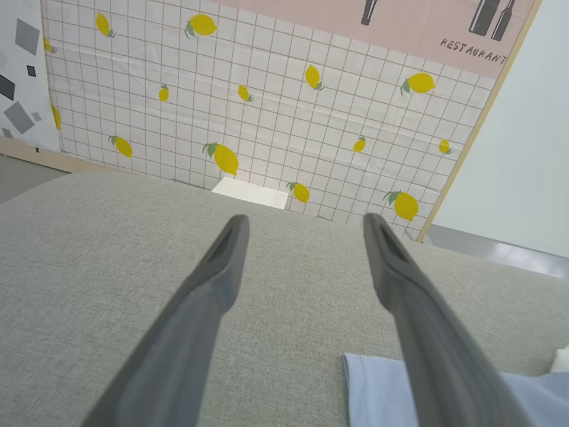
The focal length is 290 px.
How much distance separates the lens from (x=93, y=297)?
231 millimetres

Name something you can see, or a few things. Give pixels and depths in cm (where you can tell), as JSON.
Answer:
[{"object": "lemon-patterned grid", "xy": [271, 118], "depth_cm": 82.4}, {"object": "pink band", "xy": [301, 18]}, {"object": "wooden edge strip", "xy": [479, 124], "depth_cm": 75.3}]

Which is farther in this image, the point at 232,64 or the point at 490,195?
the point at 490,195

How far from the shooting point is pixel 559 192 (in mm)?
998

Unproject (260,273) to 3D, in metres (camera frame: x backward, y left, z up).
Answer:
(-0.288, 0.023, -0.058)

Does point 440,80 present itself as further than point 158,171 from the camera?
No

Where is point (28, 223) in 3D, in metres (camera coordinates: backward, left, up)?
(-0.297, 0.264, -0.010)

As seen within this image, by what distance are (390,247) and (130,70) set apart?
0.957 m

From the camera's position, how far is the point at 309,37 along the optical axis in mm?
709

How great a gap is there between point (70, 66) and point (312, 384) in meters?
1.051

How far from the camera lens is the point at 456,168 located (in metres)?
0.818

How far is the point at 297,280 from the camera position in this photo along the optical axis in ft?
0.942

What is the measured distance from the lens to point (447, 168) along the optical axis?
82.3 cm

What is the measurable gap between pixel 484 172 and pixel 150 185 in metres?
1.089

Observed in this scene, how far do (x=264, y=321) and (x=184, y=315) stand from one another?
18.2 centimetres

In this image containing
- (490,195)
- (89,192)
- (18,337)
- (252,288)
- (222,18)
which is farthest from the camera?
(490,195)

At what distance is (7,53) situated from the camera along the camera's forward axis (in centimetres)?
82.6

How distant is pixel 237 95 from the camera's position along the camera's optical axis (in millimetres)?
804
